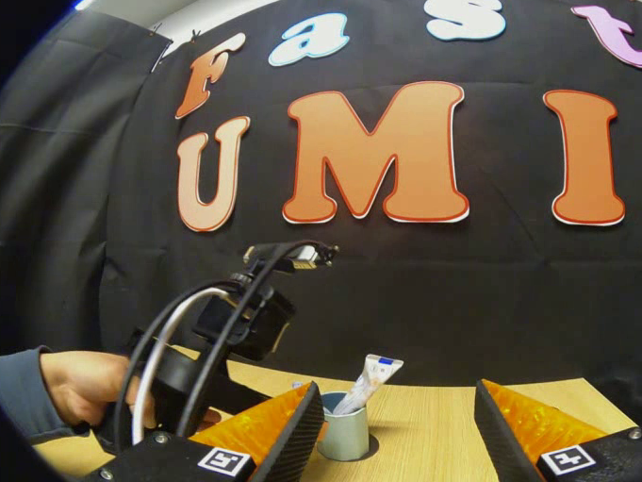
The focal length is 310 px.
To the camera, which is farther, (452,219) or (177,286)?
(177,286)

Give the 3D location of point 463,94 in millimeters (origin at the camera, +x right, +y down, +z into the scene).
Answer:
(236, -308, 447)

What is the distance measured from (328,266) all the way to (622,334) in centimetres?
59.5

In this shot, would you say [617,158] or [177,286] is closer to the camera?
[617,158]

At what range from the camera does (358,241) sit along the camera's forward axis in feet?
1.76

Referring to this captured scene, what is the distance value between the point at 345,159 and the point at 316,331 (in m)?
0.38

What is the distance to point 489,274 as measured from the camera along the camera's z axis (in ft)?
1.44

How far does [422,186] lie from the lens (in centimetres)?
47.9

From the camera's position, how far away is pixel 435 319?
0.48 metres

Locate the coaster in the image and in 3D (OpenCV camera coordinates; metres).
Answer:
[371,448], at (0.048, 0.318, 0.319)

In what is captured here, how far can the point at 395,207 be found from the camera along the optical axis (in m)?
0.50

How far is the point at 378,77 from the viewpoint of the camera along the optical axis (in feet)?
1.71

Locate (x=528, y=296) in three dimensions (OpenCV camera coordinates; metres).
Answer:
(0.339, 0.104, 0.411)

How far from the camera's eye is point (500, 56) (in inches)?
16.28

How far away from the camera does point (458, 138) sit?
0.45 metres

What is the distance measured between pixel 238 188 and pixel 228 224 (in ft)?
0.31

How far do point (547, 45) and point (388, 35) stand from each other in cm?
34.4

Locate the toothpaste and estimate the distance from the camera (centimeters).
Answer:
(370, 385), 32.0 centimeters

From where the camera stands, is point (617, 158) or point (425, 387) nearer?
point (617, 158)
